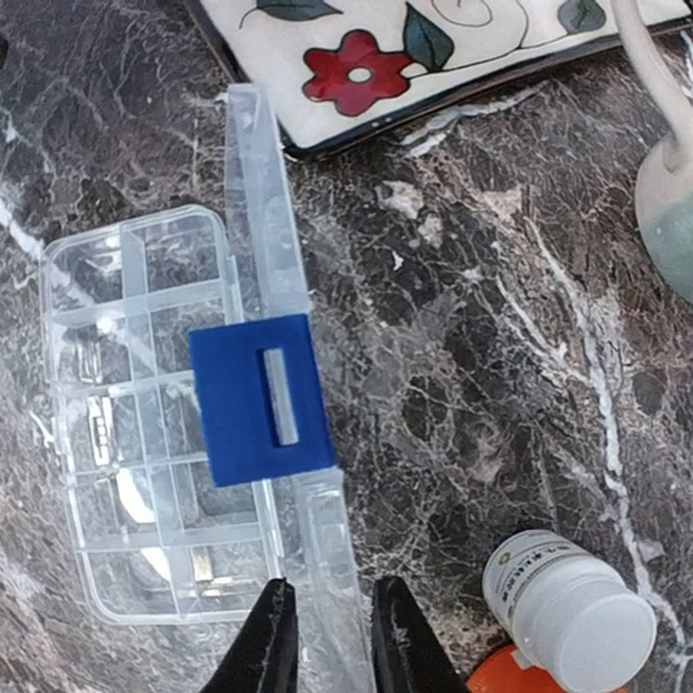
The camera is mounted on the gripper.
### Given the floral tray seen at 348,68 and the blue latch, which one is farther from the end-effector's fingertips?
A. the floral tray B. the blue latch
A

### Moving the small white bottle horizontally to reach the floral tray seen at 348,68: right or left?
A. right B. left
B

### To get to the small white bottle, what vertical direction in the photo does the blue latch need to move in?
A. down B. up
A

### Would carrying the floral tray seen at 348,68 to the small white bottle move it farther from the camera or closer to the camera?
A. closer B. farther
A

